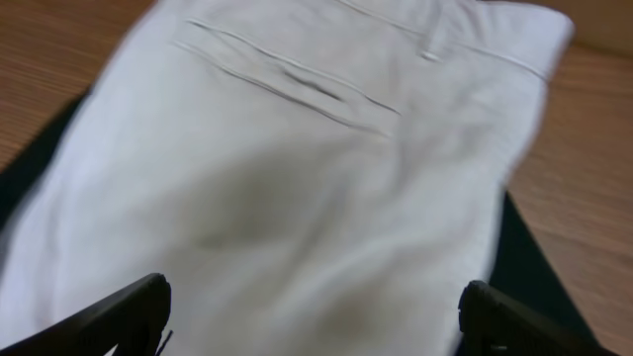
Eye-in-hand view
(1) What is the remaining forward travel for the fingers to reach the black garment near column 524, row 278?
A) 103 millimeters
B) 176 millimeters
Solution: A
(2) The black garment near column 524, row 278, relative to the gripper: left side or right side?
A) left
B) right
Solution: B
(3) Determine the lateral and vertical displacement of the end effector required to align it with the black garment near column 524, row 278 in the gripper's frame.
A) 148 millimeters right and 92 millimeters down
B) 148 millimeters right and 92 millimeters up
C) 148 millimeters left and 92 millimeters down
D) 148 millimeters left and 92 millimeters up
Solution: A
